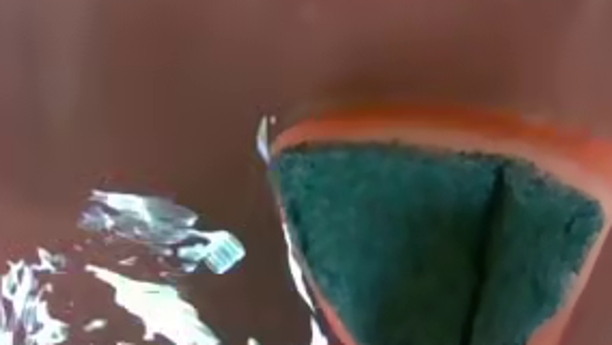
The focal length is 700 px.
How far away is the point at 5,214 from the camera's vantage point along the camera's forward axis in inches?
5.42

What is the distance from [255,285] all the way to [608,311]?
0.209 feet

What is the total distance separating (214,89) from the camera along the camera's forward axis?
0.124m

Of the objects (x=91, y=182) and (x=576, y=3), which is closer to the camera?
(x=576, y=3)

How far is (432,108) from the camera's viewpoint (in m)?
0.115

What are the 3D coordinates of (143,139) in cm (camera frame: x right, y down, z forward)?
(-2.7, -0.5, 12.8)

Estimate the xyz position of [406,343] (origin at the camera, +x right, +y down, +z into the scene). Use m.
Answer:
(0.014, 0.023, 0.094)

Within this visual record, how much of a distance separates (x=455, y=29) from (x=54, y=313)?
0.090 metres

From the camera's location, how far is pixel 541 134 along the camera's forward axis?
111mm

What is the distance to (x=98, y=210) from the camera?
13.3 centimetres

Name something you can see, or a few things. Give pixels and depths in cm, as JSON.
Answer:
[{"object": "sponge", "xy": [434, 292], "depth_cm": 9.1}]

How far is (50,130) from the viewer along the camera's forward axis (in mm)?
132

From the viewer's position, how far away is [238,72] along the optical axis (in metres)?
0.122

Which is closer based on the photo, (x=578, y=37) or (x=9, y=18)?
(x=578, y=37)

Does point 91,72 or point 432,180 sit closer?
point 432,180

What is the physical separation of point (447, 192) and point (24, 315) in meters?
0.091

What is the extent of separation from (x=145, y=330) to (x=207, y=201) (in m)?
0.029

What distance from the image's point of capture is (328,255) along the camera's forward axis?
97 millimetres
